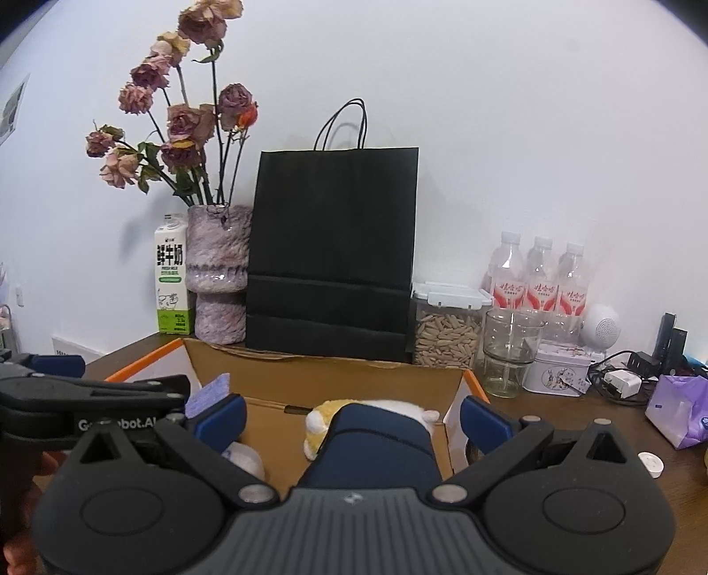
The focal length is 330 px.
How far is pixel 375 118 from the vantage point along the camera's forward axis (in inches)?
20.09

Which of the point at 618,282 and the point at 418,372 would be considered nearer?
the point at 418,372

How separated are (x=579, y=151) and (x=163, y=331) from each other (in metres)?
0.876

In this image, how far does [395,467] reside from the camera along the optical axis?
0.147m

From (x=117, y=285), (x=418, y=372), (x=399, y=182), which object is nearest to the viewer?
(x=418, y=372)

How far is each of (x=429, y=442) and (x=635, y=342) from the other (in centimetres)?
62.3

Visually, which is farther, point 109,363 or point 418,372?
point 109,363

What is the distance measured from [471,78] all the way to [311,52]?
315mm

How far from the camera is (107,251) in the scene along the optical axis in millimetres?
705

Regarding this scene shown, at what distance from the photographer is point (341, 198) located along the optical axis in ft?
1.489

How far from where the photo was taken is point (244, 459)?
21.2 centimetres

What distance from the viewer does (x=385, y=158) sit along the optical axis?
1.380 feet

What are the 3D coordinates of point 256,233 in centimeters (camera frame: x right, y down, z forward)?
(-15.4, -13.5, 48.9)

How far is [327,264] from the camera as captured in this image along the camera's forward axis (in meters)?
0.477

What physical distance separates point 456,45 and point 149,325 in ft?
3.060

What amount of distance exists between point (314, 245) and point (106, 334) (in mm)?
756

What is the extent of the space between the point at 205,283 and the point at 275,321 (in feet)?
0.454

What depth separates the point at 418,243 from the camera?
553 mm

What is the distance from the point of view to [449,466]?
0.910 feet

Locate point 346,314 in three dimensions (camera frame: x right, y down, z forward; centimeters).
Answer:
(-1.2, -0.7, 48.5)

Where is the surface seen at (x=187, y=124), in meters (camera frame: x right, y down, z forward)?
(-0.239, -0.278, 0.365)

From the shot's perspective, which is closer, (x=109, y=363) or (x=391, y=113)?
(x=109, y=363)

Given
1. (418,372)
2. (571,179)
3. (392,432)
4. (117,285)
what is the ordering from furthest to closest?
(117,285) → (571,179) → (418,372) → (392,432)
